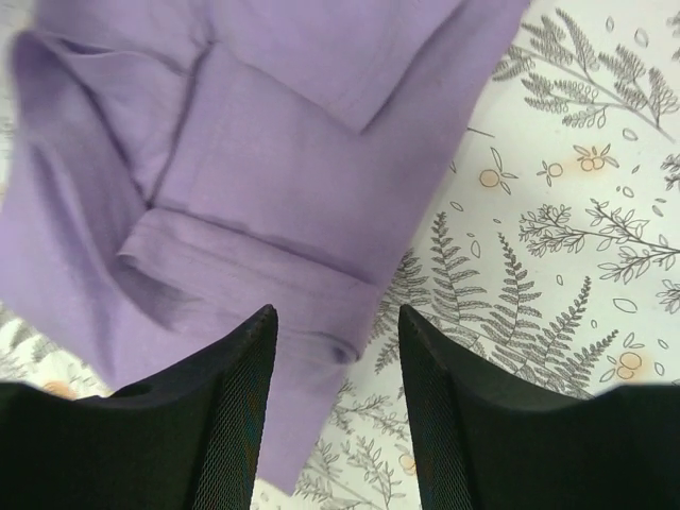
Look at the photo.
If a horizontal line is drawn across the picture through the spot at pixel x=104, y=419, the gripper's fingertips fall above it.
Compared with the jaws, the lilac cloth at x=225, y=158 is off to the left.
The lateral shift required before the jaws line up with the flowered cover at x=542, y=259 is 9.4 centimetres right.
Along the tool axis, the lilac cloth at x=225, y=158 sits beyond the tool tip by 10.3 centimetres.
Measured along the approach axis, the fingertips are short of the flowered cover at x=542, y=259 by 4.2 centimetres.
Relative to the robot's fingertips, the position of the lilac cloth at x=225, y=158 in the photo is higher.
